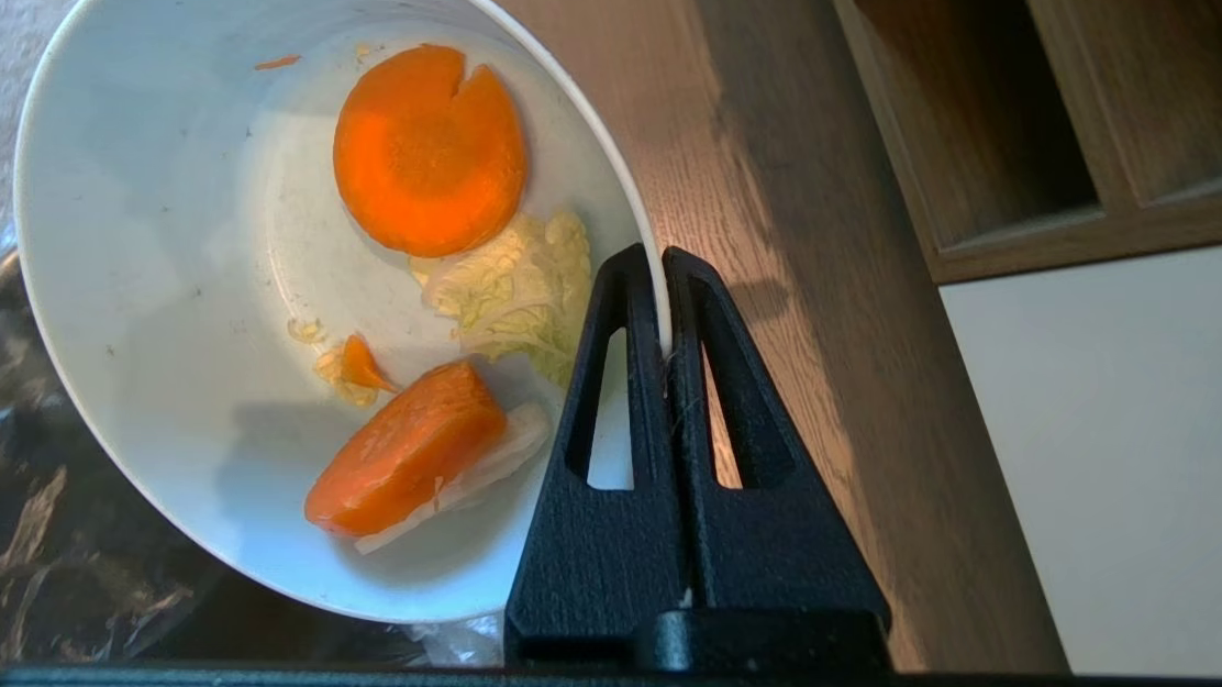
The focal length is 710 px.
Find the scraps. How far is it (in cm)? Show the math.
Position in the image: (430, 151)
Opposite edges: (400, 52), (457, 252)
Size in the image = sqrt((457 - 400)**2 + (252 - 52)**2) = 208 px
Physical size ~ 4.0 cm
Depth = focal length * physical size / size in the image = 710 * 4.0 / 208 = 13.7 cm
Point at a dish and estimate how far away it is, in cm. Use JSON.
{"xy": [146, 258], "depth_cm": 14.1}
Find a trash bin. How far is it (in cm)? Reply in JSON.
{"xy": [26, 522], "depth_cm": 20.7}
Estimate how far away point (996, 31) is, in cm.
43.2
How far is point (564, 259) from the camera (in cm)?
14.1
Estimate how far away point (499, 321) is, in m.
0.149
